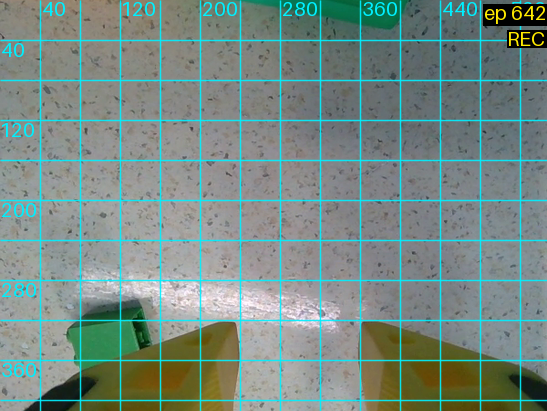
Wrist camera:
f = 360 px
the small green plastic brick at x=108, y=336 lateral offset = Left: 10.9 centimetres
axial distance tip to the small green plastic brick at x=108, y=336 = 8.2 centimetres
